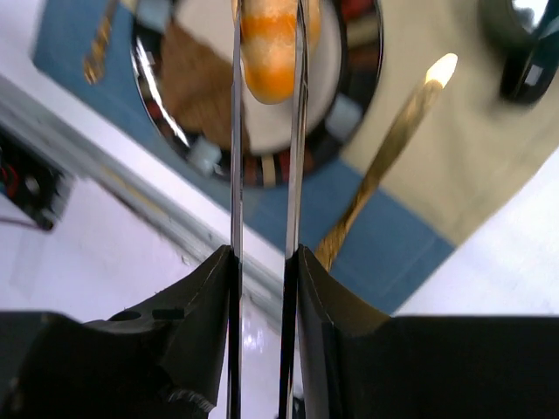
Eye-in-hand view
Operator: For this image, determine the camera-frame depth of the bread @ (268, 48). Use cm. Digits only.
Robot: 18.8
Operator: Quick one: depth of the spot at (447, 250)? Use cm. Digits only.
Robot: 30.7
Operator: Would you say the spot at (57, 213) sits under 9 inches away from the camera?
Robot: No
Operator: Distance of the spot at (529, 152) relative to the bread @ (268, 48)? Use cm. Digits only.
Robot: 21.6
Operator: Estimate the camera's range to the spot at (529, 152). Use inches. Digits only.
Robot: 10.3
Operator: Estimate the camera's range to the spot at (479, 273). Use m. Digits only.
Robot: 0.306
